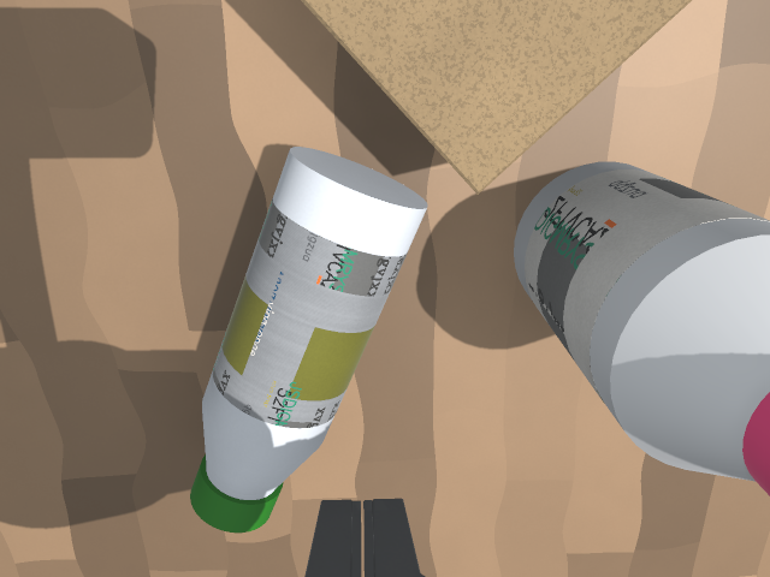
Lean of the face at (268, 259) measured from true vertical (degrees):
40 deg
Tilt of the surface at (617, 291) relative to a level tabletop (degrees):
90 deg
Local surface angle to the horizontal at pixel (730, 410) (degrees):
57 deg
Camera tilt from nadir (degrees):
22 deg
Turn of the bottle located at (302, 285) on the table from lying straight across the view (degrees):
68 deg
